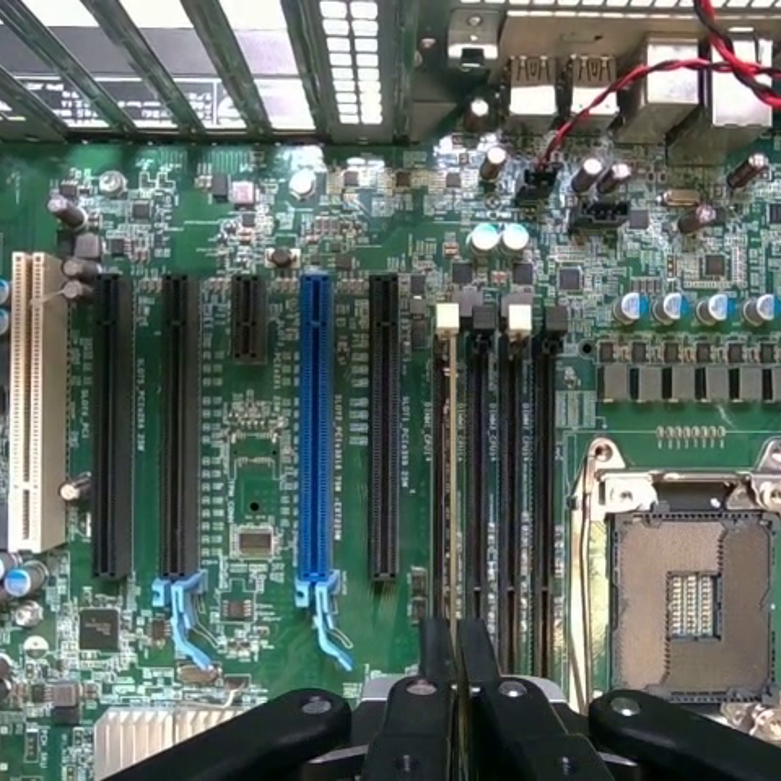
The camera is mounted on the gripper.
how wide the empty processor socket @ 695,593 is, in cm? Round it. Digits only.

5

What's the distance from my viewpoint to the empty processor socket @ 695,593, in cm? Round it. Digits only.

20

